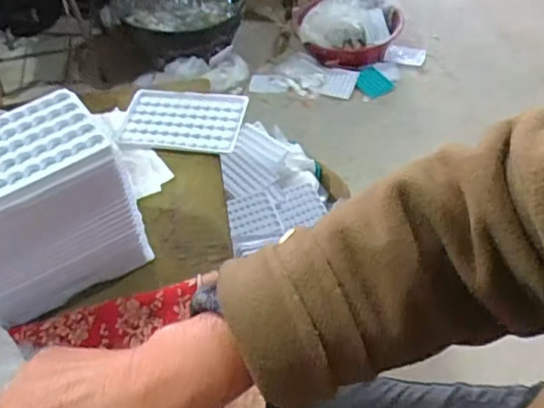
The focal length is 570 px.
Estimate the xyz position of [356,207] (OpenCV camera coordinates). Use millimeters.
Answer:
(48, 2, 321)

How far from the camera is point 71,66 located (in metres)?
1.825

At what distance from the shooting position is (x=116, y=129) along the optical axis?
0.598 metres

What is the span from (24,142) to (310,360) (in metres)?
0.256

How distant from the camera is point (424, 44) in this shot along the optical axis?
2010 mm

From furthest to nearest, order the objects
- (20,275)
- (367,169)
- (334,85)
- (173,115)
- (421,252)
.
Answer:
(334,85) > (367,169) > (173,115) > (20,275) > (421,252)

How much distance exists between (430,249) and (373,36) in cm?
175.8

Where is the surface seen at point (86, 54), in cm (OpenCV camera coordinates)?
(-58.9, -47.3, 179.4)

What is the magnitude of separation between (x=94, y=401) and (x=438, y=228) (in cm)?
19.8

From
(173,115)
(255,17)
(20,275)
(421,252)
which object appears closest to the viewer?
(421,252)

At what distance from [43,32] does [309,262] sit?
1646 millimetres

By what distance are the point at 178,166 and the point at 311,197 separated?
1.707ft

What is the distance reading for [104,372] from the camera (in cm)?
30.0

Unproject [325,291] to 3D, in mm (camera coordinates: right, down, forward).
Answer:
(28, 46, 297)

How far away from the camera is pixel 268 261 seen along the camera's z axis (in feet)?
1.012

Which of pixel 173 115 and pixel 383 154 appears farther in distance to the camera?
pixel 383 154

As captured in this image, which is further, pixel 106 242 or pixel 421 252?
pixel 106 242

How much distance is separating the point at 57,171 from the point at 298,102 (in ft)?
4.892

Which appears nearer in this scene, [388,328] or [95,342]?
[388,328]

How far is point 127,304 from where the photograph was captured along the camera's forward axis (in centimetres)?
43.3

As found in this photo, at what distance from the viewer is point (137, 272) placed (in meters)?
0.485

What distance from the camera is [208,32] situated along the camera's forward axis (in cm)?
186.0

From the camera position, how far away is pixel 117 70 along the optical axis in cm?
185.3
